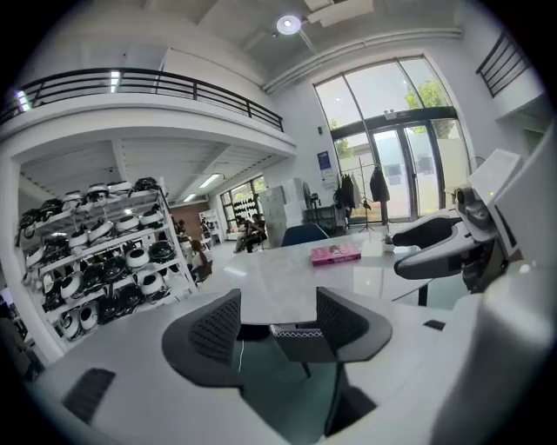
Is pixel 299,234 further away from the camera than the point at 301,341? yes
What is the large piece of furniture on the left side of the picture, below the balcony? It is a shelving rack filled with black and white equipment.
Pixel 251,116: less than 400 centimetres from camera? yes
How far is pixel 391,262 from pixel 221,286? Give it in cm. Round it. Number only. 85
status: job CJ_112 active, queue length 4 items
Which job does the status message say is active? The active job is CJ_112.
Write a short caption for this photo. Gripper above a table in a bright workshop
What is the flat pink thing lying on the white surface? A pink box or packet
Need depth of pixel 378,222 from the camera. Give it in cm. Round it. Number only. 317
